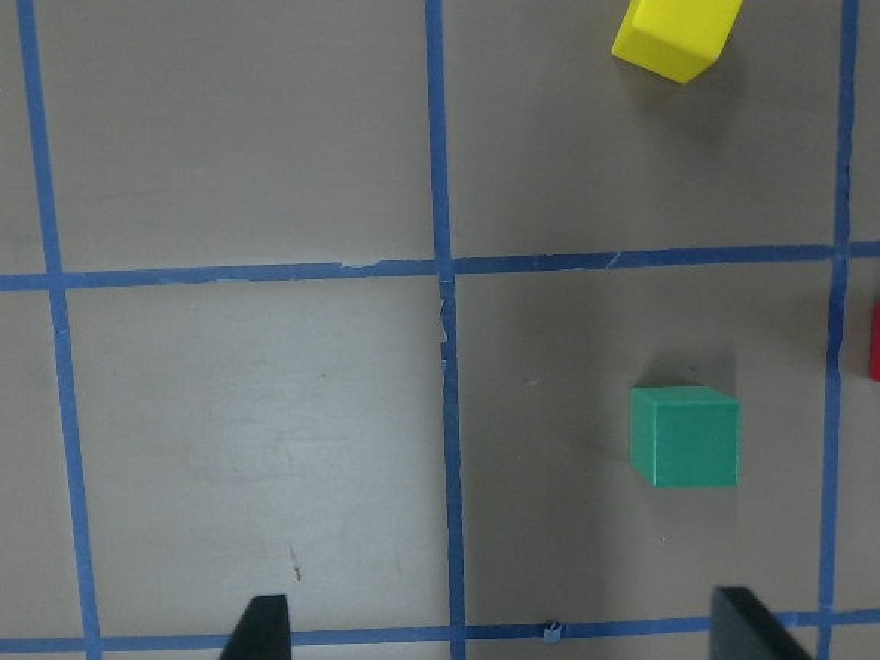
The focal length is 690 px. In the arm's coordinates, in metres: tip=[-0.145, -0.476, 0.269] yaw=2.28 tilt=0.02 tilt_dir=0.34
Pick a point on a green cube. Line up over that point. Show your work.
Green cube: pixel (686, 427)
Spot straight below the gripper: (463, 397)
Gap right in the image: about 0.123 m
Gap up in the image: about -0.009 m
Image right, in the arm's axes = (cos(yaw), sin(yaw)) = (cos(2.28), sin(2.28)) = (-0.651, 0.759)
Image up, in the arm's axes = (-sin(yaw), cos(yaw)) = (-0.759, -0.651)
Move = gap right * image right + gap up * image up = 0.123 * (-0.651, 0.759) + (-0.009) * (-0.759, -0.651) = (-0.073, 0.099) m
Goal = tip + move = (-0.145, -0.476) + (-0.073, 0.099) = (-0.218, -0.377) m
Length of the move = sqrt((-0.073)^2 + 0.099^2) = 0.123 m
Lined up already (within 0.02 m)? 0.123 >= 0.02, so no
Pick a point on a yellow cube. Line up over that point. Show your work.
Yellow cube: pixel (672, 37)
Spot straight below the gripper: (463, 397)
Gap right in the image: about 0.108 m
Gap up in the image: about 0.198 m
Image right, in the arm's axes = (cos(yaw), sin(yaw)) = (cos(2.28), sin(2.28)) = (-0.651, 0.759)
Image up, in the arm's axes = (-sin(yaw), cos(yaw)) = (-0.759, -0.651)
Move = gap right * image right + gap up * image up = 0.108 * (-0.651, 0.759) + 0.198 * (-0.759, -0.651) = (-0.221, -0.047) m
Goal = tip + move = (-0.145, -0.476) + (-0.221, -0.047) = (-0.366, -0.523) m
Length of the move = sqrt((-0.221)^2 + (-0.047)^2) = 0.226 m
Lined up already (within 0.02 m)? 0.226 >= 0.02, so no
